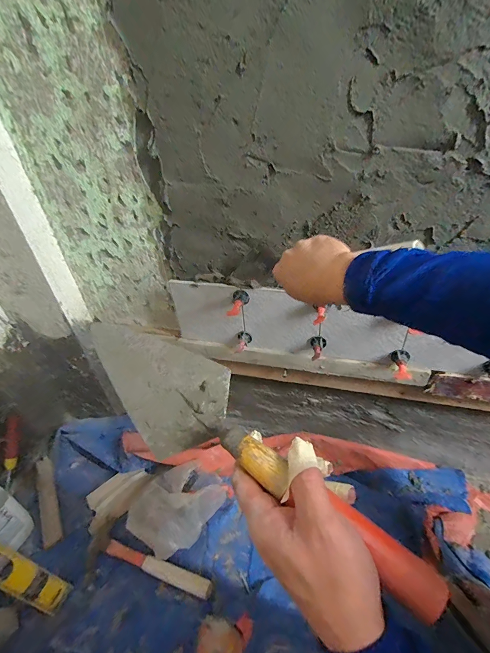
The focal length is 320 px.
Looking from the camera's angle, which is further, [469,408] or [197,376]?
[469,408]

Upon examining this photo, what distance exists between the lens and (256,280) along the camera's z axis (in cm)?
59.1

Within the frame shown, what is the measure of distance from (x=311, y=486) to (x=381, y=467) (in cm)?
74.0

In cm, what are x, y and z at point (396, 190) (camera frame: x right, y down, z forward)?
(21.2, -19.1, 45.1)

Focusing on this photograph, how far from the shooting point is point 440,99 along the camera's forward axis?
38.0 cm

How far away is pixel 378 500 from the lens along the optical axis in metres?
0.78

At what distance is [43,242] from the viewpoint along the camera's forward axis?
0.65m

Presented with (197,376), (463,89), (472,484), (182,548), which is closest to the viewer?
(197,376)

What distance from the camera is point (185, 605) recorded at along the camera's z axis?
2.166 feet

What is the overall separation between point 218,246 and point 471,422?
2.155 feet

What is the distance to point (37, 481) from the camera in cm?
88.8

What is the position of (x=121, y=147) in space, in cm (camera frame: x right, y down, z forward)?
(-20.0, -29.2, 52.3)

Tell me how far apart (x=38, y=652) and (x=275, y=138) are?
1.02 meters

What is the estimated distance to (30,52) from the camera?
1.559 feet

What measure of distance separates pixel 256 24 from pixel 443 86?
231 millimetres

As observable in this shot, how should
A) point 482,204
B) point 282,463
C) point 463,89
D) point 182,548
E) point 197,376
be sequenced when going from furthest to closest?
point 182,548 > point 482,204 > point 463,89 > point 197,376 > point 282,463

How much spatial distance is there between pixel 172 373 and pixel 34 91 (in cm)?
52.3

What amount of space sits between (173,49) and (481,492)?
108.1 cm

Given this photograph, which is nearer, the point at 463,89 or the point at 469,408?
the point at 463,89

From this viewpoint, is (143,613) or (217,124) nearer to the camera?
(217,124)

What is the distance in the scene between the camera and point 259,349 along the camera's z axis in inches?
26.86

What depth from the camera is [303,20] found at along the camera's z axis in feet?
1.21

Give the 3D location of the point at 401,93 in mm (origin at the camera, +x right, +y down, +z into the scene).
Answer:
(189, -281, 387)
